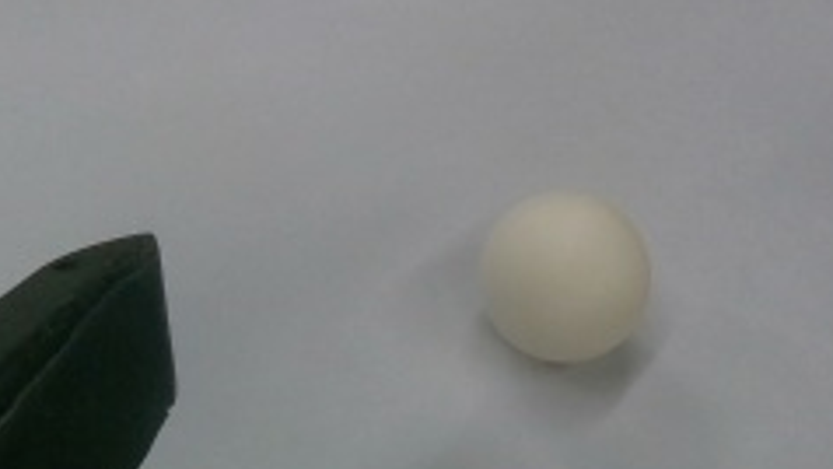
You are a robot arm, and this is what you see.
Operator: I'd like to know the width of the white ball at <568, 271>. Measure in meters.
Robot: 0.038 meters.
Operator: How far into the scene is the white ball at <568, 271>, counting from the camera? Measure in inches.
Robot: 6.4 inches.
